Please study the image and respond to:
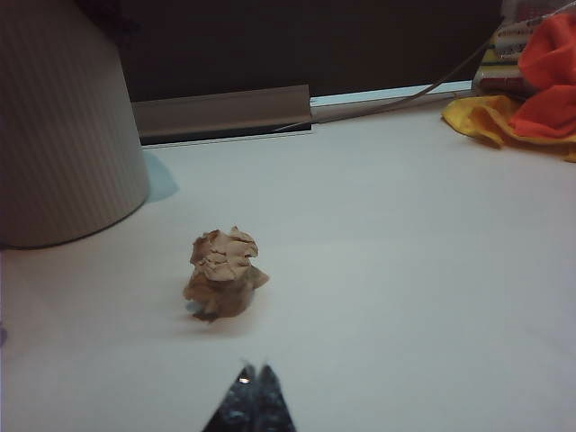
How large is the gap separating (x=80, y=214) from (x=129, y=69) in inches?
16.66

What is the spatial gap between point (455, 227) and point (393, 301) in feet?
0.402

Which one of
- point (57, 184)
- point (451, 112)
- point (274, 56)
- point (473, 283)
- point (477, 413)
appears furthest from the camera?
point (274, 56)

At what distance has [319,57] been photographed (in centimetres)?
75.1

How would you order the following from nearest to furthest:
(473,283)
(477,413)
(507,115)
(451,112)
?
(477,413), (473,283), (507,115), (451,112)

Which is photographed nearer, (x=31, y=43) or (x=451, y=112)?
(x=31, y=43)

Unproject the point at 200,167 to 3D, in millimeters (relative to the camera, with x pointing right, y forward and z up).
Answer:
(-139, 614, 70)

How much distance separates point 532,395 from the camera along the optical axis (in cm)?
23.7

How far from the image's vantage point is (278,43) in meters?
0.738

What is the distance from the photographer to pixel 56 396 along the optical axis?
281mm

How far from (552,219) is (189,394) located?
34.9 cm

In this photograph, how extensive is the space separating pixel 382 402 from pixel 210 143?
55.5 cm

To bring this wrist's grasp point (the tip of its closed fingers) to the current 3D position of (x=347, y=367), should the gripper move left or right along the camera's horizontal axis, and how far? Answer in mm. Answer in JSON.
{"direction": "right", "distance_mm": 45}

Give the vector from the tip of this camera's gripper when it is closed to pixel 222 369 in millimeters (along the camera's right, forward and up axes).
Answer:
(-40, 188, -70)

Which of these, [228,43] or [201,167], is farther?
[228,43]

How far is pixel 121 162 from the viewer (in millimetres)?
470

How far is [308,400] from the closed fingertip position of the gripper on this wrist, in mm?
177

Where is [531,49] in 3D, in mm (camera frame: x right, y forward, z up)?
(326, 561, 225)

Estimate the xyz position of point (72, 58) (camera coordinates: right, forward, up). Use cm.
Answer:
(-20.7, 38.5, 14.7)

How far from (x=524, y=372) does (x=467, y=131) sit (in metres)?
0.420

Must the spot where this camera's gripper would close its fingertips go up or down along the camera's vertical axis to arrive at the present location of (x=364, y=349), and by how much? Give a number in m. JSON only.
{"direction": "down", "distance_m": 0.055}

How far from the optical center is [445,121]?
64.6 centimetres

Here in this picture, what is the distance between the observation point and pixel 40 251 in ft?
1.498

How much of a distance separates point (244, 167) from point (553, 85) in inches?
16.83

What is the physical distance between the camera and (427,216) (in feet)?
1.366

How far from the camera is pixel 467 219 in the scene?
1.319 ft

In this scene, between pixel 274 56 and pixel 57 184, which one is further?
pixel 274 56
